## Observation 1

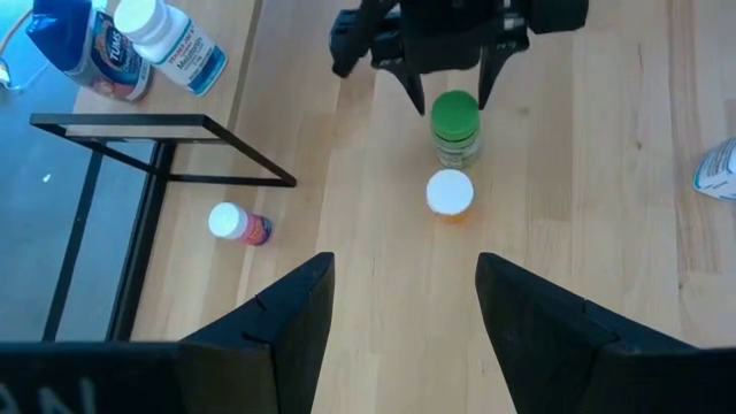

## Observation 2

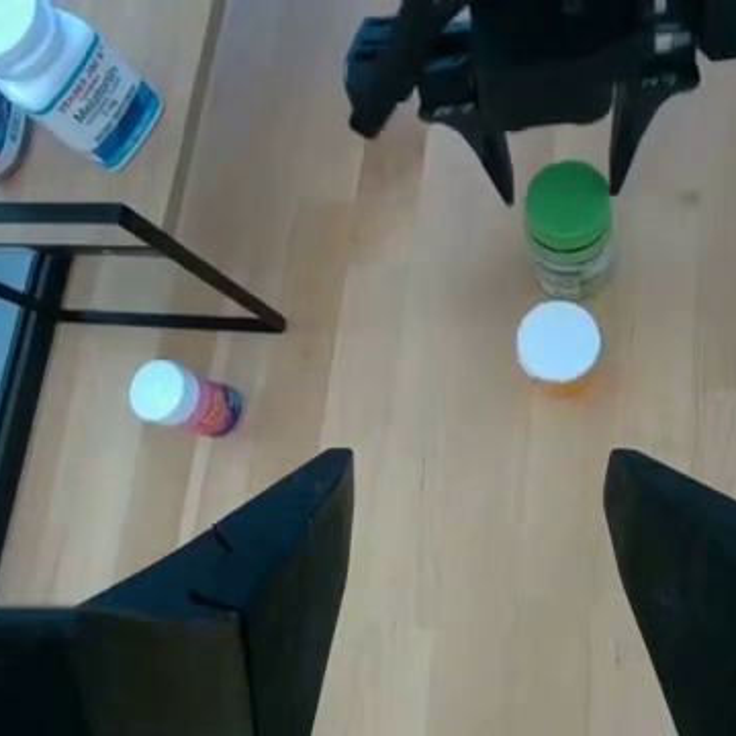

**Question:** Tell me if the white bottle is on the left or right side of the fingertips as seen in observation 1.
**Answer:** left

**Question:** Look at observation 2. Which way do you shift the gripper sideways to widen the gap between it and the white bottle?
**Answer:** right

